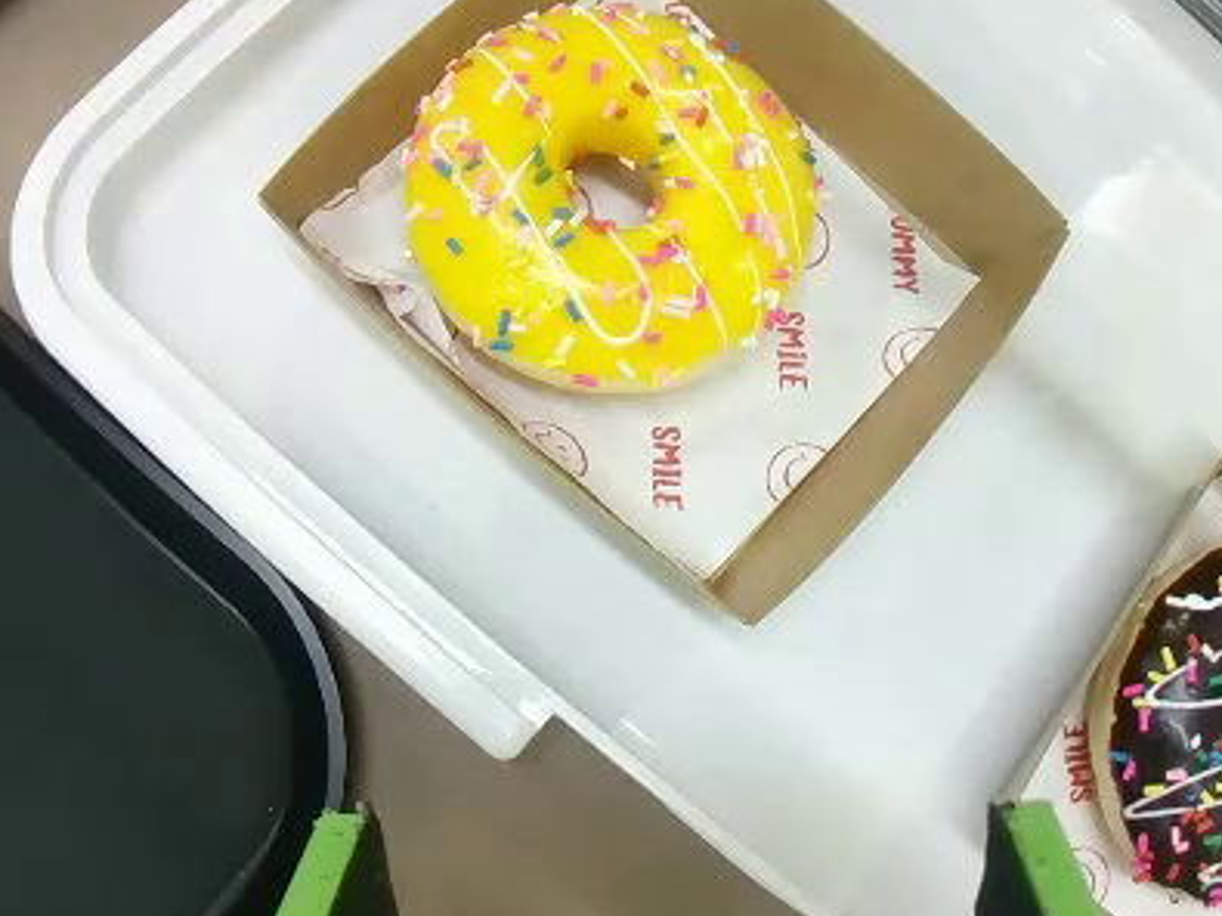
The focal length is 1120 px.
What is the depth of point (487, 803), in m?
0.246
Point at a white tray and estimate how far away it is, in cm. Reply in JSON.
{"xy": [836, 741], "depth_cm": 25.3}
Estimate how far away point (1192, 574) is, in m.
0.245
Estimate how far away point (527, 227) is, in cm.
22.9
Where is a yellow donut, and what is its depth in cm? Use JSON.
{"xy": [573, 298], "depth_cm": 23.0}
